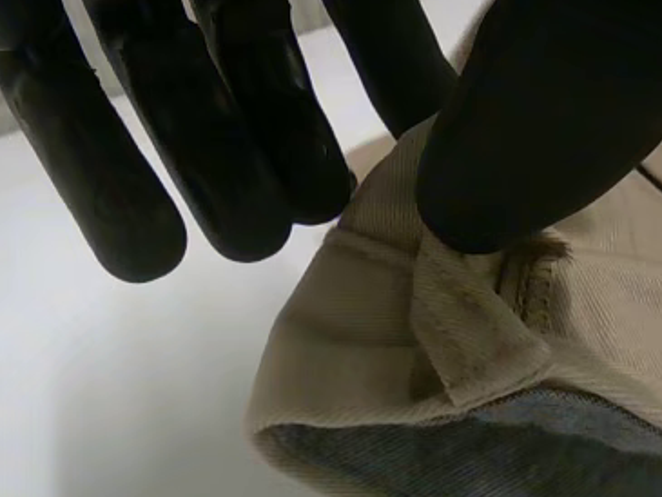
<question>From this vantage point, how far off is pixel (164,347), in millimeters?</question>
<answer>326 mm</answer>
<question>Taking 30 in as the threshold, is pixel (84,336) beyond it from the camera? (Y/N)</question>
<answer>N</answer>
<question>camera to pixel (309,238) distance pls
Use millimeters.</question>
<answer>381 mm</answer>
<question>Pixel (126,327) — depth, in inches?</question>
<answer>13.4 in</answer>
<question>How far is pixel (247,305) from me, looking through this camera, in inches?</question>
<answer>13.5 in</answer>
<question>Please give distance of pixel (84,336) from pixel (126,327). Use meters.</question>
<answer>0.020 m</answer>
